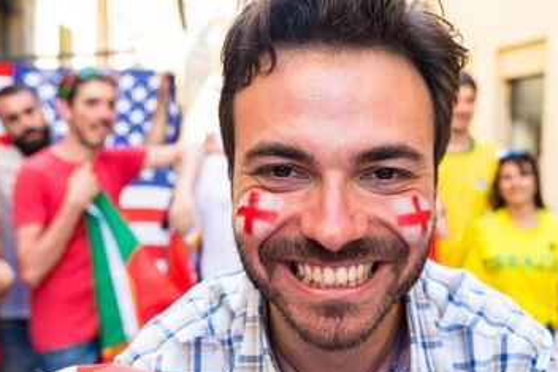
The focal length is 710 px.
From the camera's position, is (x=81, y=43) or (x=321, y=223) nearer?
(x=321, y=223)

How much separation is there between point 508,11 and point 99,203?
1184 centimetres

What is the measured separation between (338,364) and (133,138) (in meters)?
4.23

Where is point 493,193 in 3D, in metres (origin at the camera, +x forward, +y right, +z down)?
(3.99, 1.23, 0.04)

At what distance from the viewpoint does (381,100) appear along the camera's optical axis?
1.38 meters

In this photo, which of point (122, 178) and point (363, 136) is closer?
point (363, 136)

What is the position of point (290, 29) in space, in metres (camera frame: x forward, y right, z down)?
(1.45, 0.03, -0.31)

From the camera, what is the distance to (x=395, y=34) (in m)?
1.45

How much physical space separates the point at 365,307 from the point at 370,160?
11.7 inches

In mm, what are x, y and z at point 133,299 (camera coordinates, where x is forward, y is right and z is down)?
(3133, -625, 497)

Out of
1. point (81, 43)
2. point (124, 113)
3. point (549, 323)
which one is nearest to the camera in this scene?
point (549, 323)

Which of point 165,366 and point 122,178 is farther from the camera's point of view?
point 122,178

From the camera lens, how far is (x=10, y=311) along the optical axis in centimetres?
352

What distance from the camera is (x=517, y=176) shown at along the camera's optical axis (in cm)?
381

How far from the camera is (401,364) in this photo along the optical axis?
5.25 ft

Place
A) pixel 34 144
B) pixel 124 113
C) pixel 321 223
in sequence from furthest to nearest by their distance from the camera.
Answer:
pixel 124 113 → pixel 34 144 → pixel 321 223

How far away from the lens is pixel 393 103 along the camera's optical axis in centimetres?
139

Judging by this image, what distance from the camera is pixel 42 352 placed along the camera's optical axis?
126 inches

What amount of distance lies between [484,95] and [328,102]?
1439 cm

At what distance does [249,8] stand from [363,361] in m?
0.82

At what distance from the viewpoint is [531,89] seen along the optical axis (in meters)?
13.2

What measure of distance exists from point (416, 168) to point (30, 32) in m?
12.1

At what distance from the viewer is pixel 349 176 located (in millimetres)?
1370
